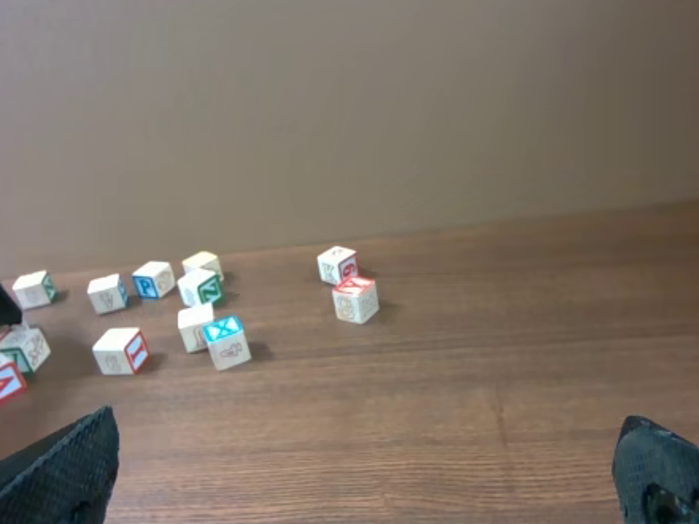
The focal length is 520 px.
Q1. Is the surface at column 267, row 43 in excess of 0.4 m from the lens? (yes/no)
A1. yes

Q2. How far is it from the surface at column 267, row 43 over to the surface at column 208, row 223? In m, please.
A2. 0.227 m

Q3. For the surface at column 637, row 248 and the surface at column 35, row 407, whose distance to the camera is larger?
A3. the surface at column 637, row 248

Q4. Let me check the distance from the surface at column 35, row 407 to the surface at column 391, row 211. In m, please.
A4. 0.405 m

